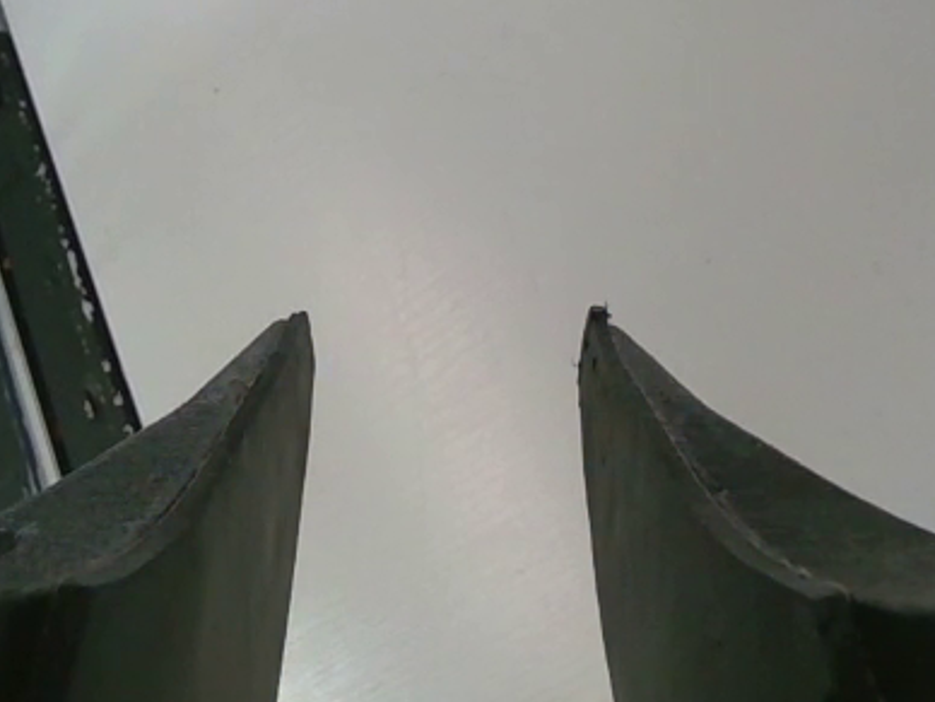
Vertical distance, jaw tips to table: 0.211 m
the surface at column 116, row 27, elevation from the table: 0.000 m
